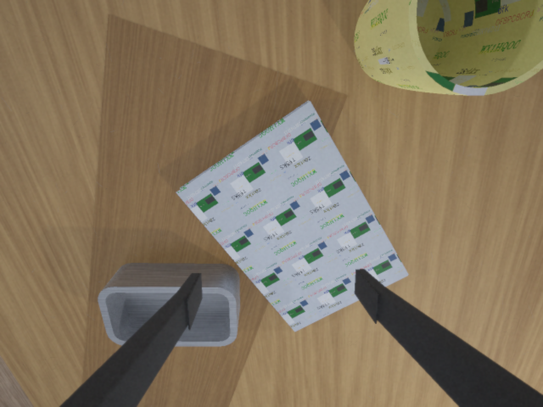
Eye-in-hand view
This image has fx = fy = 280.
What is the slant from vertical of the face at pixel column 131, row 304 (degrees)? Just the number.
90
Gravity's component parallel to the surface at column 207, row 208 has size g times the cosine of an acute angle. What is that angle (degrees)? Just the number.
90
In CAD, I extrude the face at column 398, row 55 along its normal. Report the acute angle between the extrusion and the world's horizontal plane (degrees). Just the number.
1
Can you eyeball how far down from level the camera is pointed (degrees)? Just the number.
67
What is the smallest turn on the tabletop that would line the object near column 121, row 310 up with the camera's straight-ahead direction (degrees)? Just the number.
85
